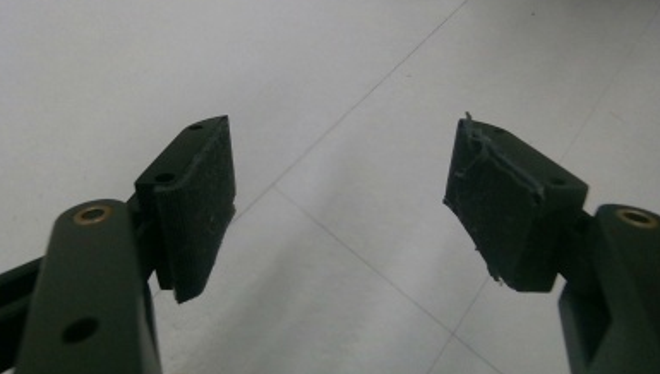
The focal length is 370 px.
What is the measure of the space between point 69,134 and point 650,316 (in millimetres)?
205

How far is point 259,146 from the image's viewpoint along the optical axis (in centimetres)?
17.0

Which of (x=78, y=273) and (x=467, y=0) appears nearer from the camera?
(x=78, y=273)

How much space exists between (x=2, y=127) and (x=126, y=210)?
14.6cm

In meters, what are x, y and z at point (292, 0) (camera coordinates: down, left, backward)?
(-0.111, 0.023, -0.218)

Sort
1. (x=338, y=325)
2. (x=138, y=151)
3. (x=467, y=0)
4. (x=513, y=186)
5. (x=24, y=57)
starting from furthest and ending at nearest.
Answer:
(x=467, y=0)
(x=24, y=57)
(x=138, y=151)
(x=338, y=325)
(x=513, y=186)

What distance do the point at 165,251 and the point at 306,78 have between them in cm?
13.3

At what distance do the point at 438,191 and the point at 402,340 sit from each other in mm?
65

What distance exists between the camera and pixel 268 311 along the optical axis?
0.452 ft

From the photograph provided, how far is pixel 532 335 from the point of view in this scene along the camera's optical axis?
0.14m

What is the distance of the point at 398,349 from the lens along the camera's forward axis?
13.5 centimetres

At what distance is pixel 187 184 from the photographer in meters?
0.08

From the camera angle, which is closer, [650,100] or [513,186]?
[513,186]

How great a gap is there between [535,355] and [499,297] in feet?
0.07

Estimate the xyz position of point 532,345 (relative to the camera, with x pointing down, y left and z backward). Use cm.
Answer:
(5.8, -7.4, -13.9)

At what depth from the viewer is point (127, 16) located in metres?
0.20

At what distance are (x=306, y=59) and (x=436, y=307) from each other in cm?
13.7

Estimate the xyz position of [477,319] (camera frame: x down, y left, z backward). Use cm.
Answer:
(5.0, -5.5, -14.2)

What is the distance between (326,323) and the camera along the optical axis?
13.7 cm

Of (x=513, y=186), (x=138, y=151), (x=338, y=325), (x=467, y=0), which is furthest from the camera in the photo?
(x=467, y=0)

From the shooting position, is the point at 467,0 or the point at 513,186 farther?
the point at 467,0

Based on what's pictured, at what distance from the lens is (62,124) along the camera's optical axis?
16.9 centimetres

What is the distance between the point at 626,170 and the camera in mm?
177
